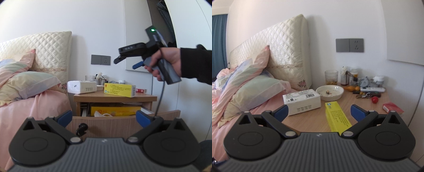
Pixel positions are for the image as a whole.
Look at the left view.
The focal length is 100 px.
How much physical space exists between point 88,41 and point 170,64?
2.534 feet

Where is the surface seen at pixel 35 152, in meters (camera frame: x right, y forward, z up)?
(-0.041, 0.037, -0.038)

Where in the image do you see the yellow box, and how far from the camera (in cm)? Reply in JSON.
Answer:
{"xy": [120, 90], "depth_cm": 44.5}

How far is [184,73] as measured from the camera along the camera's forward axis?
0.18 meters

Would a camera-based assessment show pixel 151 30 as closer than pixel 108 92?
Yes

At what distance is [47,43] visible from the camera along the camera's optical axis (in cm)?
62.2

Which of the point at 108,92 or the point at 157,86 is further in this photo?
the point at 157,86

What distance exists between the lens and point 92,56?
2.733 feet

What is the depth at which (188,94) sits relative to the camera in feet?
1.67

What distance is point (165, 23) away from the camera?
35.89 inches

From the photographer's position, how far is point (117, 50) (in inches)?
34.42

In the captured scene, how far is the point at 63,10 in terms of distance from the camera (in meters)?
0.71

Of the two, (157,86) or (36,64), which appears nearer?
(36,64)

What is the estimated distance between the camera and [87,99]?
1.306 feet

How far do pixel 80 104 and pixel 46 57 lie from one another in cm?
49.4

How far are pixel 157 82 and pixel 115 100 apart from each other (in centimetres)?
67.7

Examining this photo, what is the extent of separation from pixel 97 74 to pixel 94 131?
57.2cm

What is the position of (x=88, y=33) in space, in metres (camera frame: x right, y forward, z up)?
(-0.159, 0.805, 0.506)
